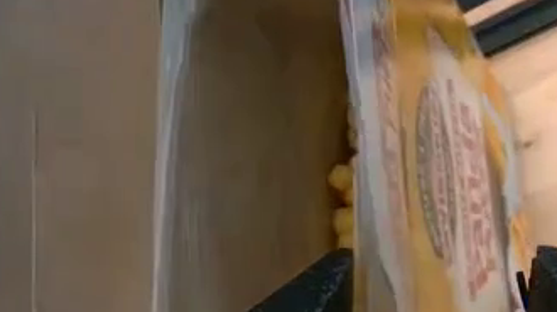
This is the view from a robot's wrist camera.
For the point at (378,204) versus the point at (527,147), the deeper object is the point at (527,147).
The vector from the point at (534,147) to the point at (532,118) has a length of 20 mm.
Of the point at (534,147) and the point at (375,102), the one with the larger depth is the point at (534,147).
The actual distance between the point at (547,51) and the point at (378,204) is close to 299 mm.
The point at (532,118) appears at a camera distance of 342 mm.
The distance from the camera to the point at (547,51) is 342 mm.
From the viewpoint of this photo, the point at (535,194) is 334 mm away.
